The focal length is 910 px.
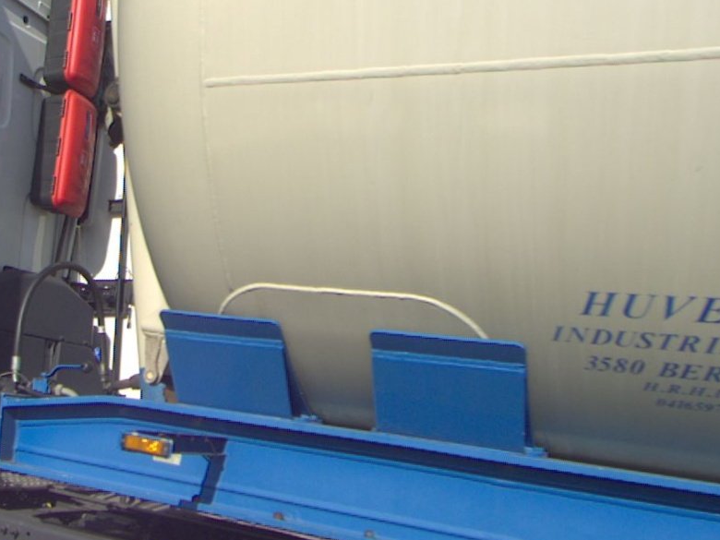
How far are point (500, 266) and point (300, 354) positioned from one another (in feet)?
1.79

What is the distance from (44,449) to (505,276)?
1505 millimetres

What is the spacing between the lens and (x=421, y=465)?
231 centimetres

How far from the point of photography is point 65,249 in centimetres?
482

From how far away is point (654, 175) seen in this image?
6.03 ft

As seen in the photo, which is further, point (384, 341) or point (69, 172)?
point (69, 172)

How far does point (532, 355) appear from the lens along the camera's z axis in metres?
2.08

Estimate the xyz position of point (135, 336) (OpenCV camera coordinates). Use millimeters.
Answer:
(-1218, 338, 4863)

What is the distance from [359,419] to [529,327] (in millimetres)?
578

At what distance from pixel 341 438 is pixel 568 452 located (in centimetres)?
53

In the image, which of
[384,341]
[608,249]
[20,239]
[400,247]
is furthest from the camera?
[20,239]

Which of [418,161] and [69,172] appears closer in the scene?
[418,161]

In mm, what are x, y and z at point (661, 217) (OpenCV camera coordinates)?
(535, -85, 1860)

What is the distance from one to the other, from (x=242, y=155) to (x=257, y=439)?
0.79m

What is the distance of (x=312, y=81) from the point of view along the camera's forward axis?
1996 millimetres

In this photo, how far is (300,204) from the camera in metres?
2.08

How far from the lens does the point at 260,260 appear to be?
2.19m

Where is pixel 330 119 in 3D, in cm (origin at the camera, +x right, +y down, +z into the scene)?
(-7, -30, 201)

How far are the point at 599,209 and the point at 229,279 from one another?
2.74ft

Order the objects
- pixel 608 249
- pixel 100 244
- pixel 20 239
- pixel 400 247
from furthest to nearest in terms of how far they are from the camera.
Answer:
pixel 100 244, pixel 20 239, pixel 400 247, pixel 608 249

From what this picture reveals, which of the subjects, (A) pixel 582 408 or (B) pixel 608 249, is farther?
(A) pixel 582 408

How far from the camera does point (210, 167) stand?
84.1 inches

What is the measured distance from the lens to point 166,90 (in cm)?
215
